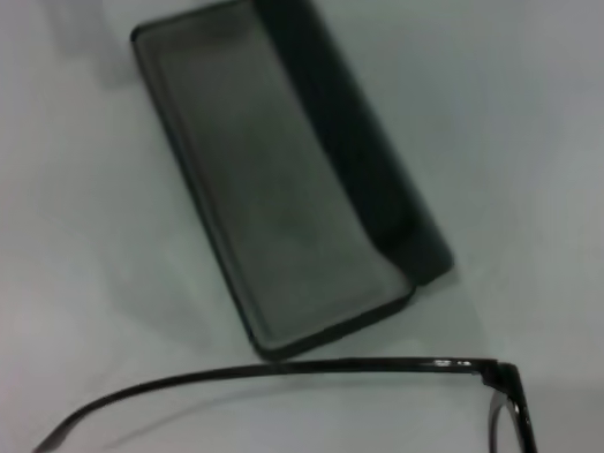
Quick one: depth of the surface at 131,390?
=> 27 cm
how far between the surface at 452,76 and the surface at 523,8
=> 5 cm
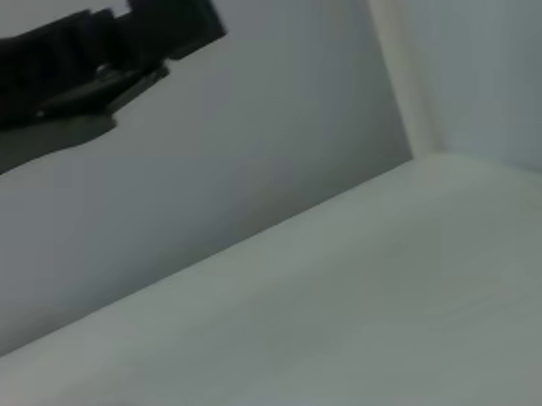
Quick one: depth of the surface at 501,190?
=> 69 cm
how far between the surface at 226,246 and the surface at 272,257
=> 7 cm
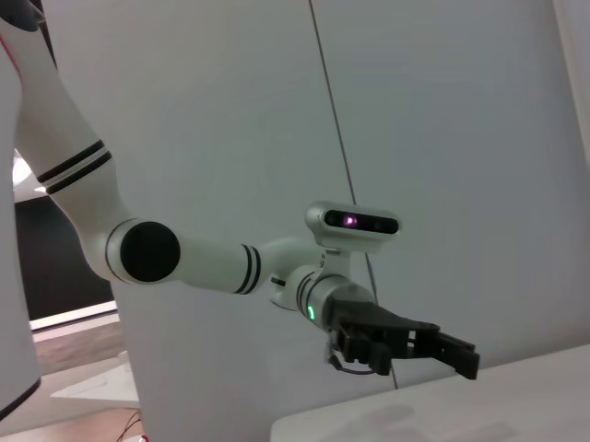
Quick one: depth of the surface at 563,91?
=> 86 cm
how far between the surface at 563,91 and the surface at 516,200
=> 18 cm
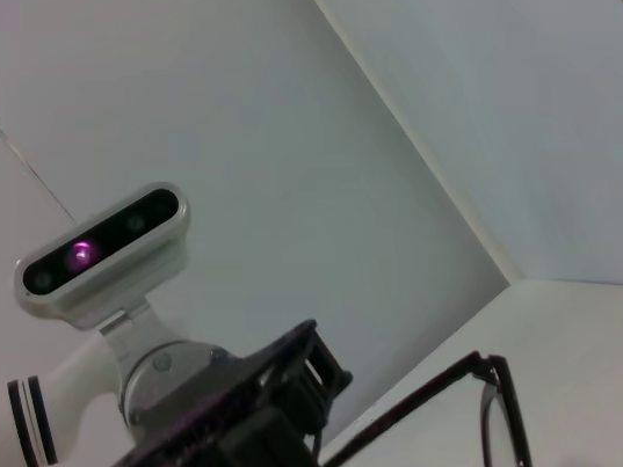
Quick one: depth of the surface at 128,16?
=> 76 cm
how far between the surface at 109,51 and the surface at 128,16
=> 4 cm
